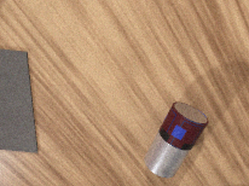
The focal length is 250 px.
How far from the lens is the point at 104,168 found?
0.830 ft

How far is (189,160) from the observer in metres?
0.244

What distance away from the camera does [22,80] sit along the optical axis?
0.215 m

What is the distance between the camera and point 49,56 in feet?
0.684

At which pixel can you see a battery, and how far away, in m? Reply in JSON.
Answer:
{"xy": [175, 139], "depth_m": 0.197}

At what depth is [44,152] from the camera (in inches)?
9.78

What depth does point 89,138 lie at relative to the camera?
0.239 meters
